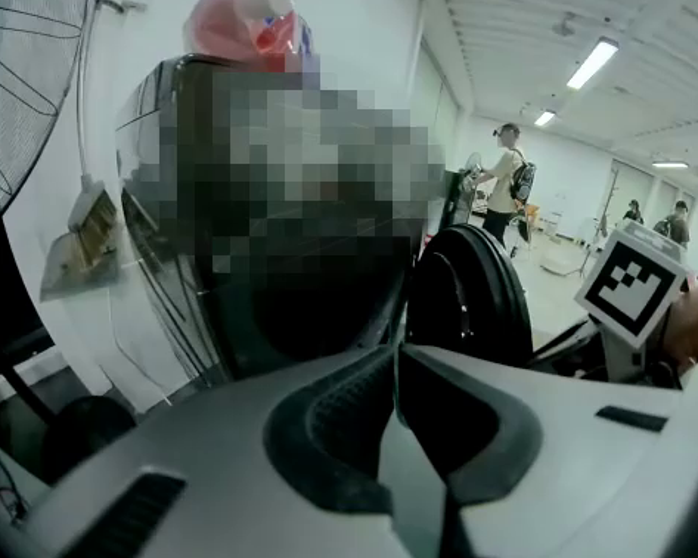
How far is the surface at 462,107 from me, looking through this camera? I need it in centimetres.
366.0
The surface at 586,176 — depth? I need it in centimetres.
291.3
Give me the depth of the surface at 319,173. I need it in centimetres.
17.4
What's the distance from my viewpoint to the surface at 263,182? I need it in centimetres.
14.2
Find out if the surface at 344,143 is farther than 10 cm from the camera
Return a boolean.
true
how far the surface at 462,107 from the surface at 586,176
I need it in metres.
3.441
